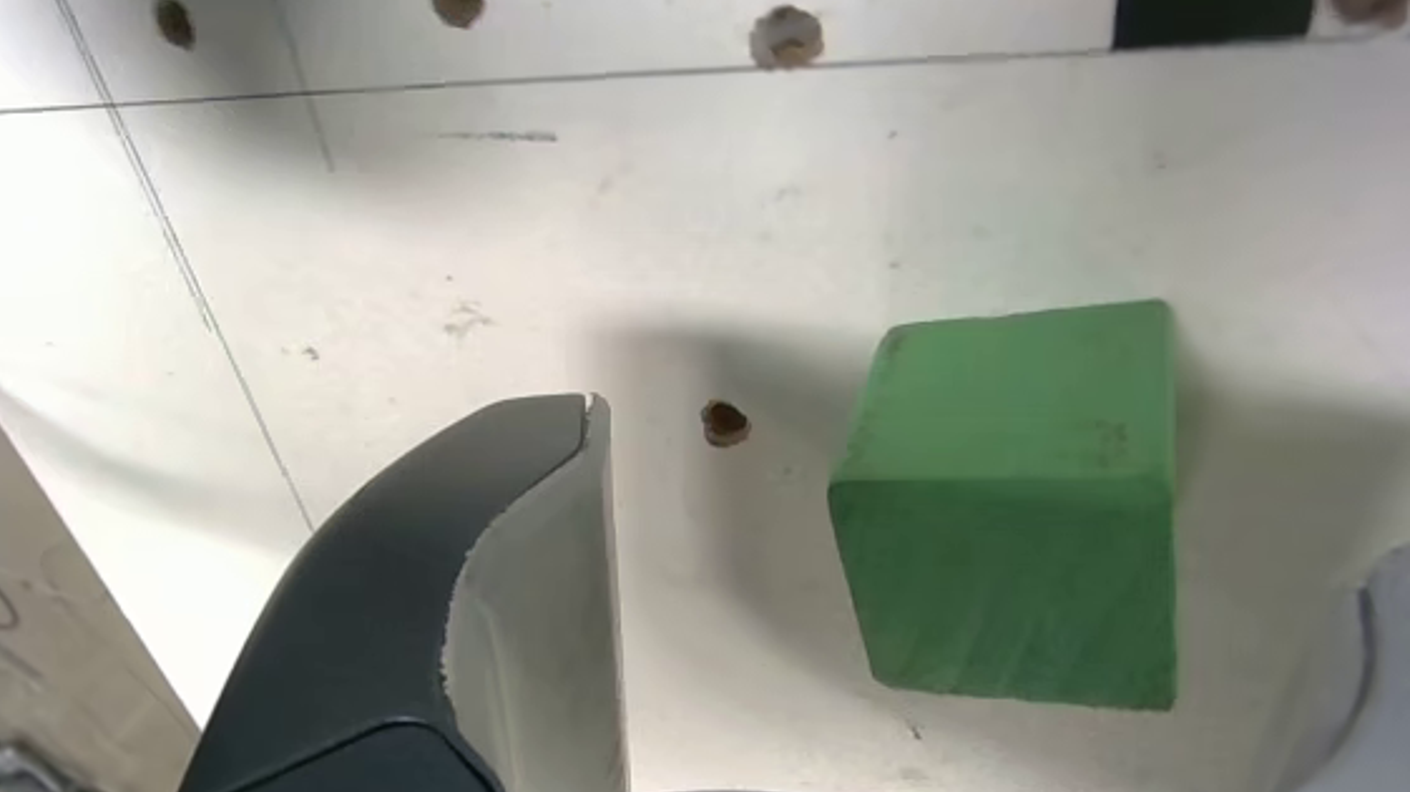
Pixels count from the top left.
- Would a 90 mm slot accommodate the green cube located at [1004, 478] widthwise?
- yes
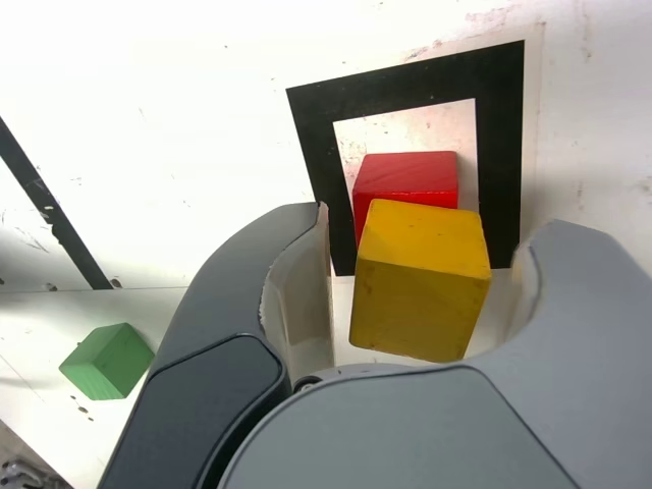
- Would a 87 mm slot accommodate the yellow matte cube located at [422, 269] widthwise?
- yes
